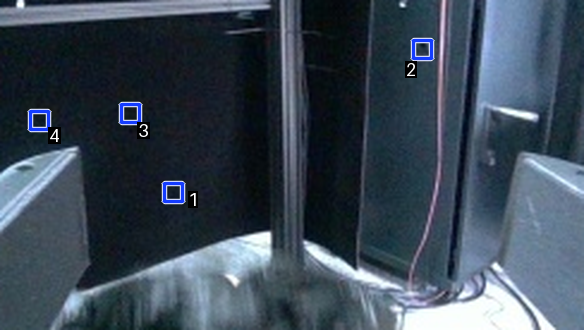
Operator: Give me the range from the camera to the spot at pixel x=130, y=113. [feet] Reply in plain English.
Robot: In camera coordinates, the spot at pixel x=130, y=113 has a depth of 4.3 ft.
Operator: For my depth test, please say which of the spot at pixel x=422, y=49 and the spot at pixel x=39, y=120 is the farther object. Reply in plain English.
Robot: Depth comparison of the spot at pixel x=422, y=49 and the spot at pixel x=39, y=120: the farther is the spot at pixel x=422, y=49.
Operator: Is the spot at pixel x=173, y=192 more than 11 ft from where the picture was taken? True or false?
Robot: false
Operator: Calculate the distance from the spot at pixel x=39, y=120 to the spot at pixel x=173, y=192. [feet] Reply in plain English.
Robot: As the crow flies, the spot at pixel x=39, y=120 to the spot at pixel x=173, y=192 is 1.4 ft.
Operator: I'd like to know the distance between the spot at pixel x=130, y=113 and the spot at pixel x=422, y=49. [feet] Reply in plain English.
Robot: The spot at pixel x=422, y=49 lies at a distance from the spot at pixel x=130, y=113 of about 2.7 ft.
